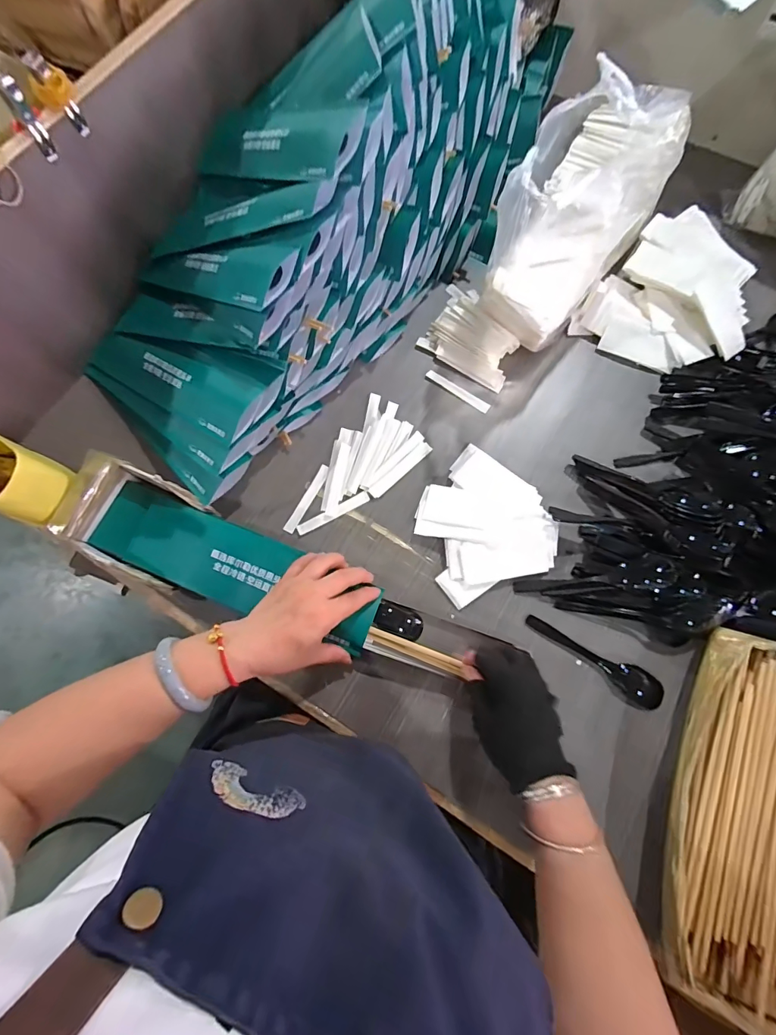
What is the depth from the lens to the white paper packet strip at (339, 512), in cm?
49.9
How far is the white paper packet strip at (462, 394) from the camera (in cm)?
53.9
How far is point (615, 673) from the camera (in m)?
0.445
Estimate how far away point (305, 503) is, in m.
0.502
